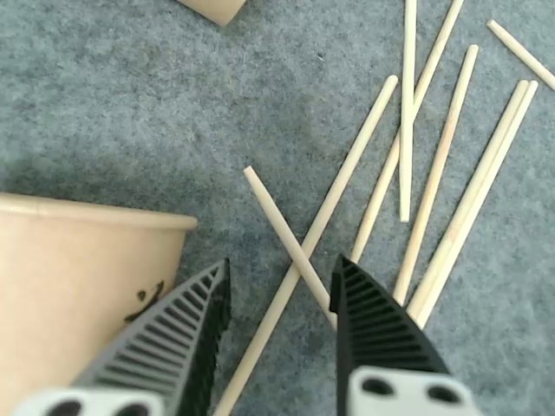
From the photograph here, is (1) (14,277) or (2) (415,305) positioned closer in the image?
(1) (14,277)

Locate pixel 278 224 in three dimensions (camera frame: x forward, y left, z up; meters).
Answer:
(0.161, -0.004, -0.009)

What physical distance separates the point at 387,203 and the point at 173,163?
0.311 feet

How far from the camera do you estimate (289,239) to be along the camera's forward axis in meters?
0.161

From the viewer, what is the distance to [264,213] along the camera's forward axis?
6.41 inches

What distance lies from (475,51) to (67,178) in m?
0.198

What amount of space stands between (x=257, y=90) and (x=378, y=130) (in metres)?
0.058

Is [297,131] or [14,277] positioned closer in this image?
[14,277]

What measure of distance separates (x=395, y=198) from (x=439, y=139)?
39 mm

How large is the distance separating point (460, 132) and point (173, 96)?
0.443 ft

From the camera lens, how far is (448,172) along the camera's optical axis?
187 millimetres

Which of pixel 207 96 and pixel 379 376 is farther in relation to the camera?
pixel 207 96

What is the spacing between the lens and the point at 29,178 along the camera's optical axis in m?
0.143

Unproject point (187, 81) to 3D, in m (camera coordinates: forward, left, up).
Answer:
(0.160, 0.032, 0.049)

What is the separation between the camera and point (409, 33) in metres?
0.183

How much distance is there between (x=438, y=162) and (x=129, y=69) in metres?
0.141

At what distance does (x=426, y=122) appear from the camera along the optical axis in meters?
0.189

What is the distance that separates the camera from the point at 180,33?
0.528 ft

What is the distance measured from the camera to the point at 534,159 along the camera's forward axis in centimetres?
19.5

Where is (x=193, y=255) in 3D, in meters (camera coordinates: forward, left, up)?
(0.155, 0.029, -0.021)

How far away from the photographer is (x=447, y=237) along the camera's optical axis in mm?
179
